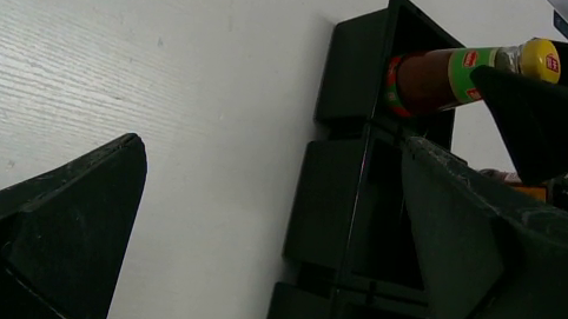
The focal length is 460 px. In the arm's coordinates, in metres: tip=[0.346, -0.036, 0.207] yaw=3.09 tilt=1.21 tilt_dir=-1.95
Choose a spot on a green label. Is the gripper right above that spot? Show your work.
Green label: at (463, 61)
Where the gripper would land: (82, 165)
Offset right in the picture ≈ 0.209 m
Offset up in the picture ≈ 0.075 m
Picture right, in the arm's axes = (cos(yaw), sin(yaw)) = (cos(3.09), sin(3.09)) = (-0.999, 0.052)
Picture up, in the arm's axes = (-sin(yaw), cos(yaw)) = (-0.052, -0.999)
Move = offset right × picture right + offset up × picture up = 0.209 × (-0.999, 0.052) + 0.075 × (-0.052, -0.999) = (-0.213, -0.064) m
Target = tip + move = (0.346, -0.036) + (-0.213, -0.064) = (0.133, -0.100) m
Length of the move = √((-0.213)² + (-0.064)²) = 0.222 m
Lined up (within 0.02 m)? 0.222 ≥ 0.02, so no
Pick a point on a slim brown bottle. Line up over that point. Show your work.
Slim brown bottle: at (427, 81)
Where the gripper would land: (82, 165)
Offset right in the picture ≈ 0.207 m
Offset up in the picture ≈ 0.066 m
Picture right, in the arm's axes = (cos(yaw), sin(yaw)) = (cos(3.09), sin(3.09)) = (-0.999, 0.052)
Picture up, in the arm's axes = (-sin(yaw), cos(yaw)) = (-0.052, -0.999)
Move = offset right × picture right + offset up × picture up = 0.207 × (-0.999, 0.052) + 0.066 × (-0.052, -0.999) = (-0.210, -0.055) m
Target = tip + move = (0.346, -0.036) + (-0.210, -0.055) = (0.136, -0.091) m
Length of the move = √((-0.210)² + (-0.055)²) = 0.217 m
Lined up already (within 0.02 m)? 0.217 ≥ 0.02, so no
